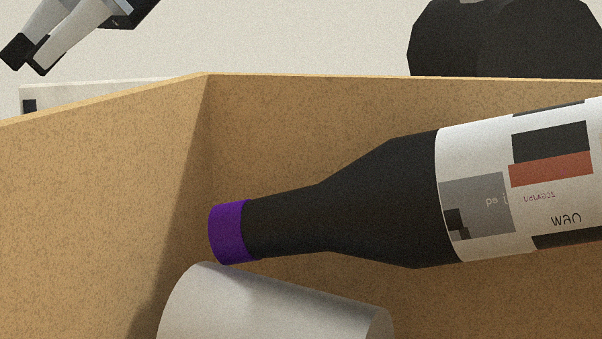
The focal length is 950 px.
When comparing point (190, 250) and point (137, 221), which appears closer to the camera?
point (137, 221)

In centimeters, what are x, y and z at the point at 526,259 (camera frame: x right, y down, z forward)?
(11.0, 4.4, 46.2)

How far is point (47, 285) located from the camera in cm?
37.7

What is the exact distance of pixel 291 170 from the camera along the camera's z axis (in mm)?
497

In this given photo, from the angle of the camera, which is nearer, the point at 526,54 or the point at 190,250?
the point at 190,250

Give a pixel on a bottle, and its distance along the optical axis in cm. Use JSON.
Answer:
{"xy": [439, 196], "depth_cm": 39.2}

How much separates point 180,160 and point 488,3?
296mm

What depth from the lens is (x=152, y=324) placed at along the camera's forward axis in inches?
18.11

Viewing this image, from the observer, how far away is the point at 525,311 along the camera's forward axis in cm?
46.8

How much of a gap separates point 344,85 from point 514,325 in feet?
0.48

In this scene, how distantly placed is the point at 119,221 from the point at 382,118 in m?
0.14

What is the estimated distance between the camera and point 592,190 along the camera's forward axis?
1.218 ft

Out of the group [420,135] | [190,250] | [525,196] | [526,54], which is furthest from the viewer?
[526,54]

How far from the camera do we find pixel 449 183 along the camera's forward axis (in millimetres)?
391

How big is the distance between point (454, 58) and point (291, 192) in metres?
0.28

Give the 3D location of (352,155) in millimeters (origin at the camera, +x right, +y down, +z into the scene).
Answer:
(26, -7, 483)

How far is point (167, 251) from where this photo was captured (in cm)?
47.0

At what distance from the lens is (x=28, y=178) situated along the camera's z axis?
0.36 meters
